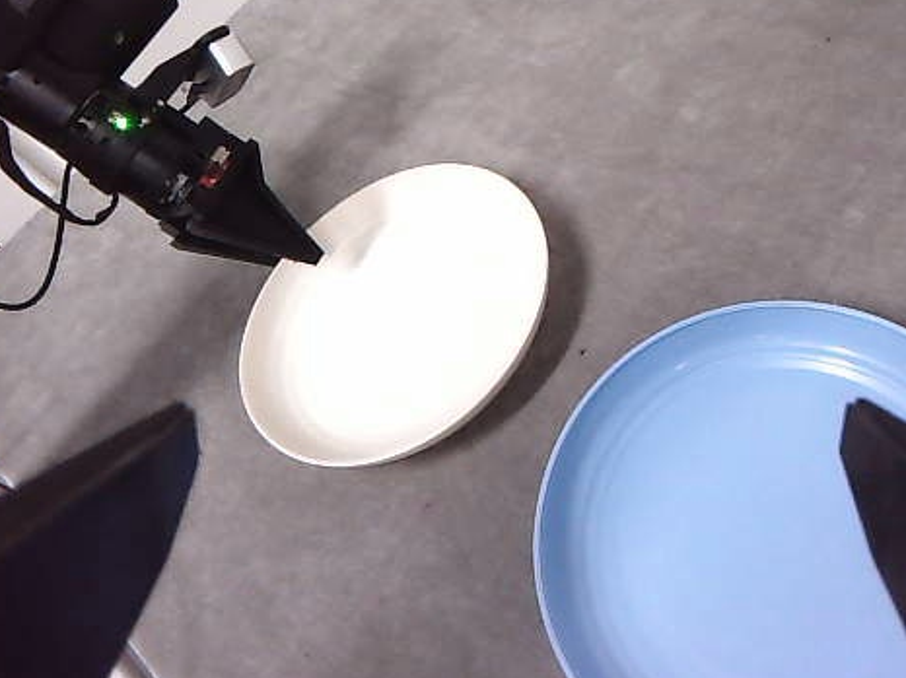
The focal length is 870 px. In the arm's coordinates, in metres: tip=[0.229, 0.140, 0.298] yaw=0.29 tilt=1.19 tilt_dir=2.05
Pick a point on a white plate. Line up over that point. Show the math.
White plate: at (399, 319)
Spot straight below the gripper: below the image
Error right in the image ≈ -0.191 m
Error up in the image ≈ 0.251 m
Image right, in the arm's axes = (cos(yaw), sin(yaw)) = (cos(0.29), sin(0.29)) = (0.958, 0.286)
Image up, in the arm's axes = (-sin(yaw), cos(yaw)) = (-0.286, 0.958)
Move = error right · image right + error up · image up = -0.191 · (0.958, 0.286) + 0.251 · (-0.286, 0.958) = (-0.255, 0.186) m
Target = tip + move = (0.229, 0.140) + (-0.255, 0.186) = (-0.026, 0.326) m
Distance to move = √((-0.255)² + 0.186²) = 0.316 m
Lined up already (within 0.02 m)? 0.316 ≥ 0.02, so no
